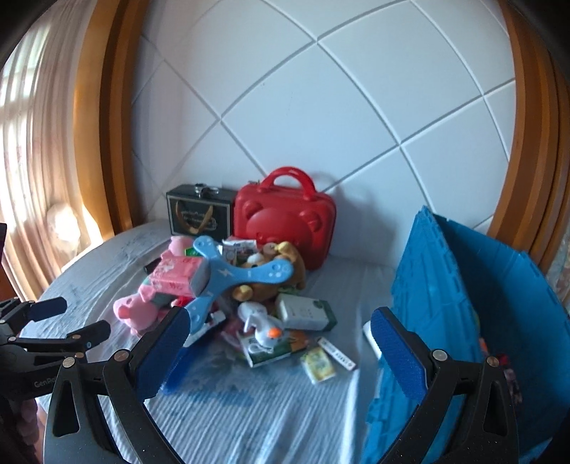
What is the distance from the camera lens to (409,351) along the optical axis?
0.070m

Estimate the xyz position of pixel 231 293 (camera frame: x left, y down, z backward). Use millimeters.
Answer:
(113, 109, -463)

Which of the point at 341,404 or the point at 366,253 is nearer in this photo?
the point at 341,404

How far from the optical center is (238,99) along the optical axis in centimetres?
52.5

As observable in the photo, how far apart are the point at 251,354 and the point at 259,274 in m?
0.171

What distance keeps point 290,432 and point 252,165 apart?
26.97 inches

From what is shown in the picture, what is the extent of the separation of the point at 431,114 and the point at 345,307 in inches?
24.15

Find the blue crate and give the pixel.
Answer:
(445, 303)

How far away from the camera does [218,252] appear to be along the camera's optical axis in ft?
1.638

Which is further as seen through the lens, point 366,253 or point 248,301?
point 366,253

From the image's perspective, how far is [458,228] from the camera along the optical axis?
427 millimetres

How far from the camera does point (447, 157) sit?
48.2cm

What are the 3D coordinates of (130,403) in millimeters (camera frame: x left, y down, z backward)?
(46, 48, -41)

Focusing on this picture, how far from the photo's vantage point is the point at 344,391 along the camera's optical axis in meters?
0.358

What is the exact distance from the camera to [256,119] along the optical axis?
1.863 ft

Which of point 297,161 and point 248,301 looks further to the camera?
point 297,161

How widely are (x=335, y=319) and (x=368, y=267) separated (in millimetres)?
318

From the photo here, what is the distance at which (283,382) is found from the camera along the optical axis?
36.3 cm
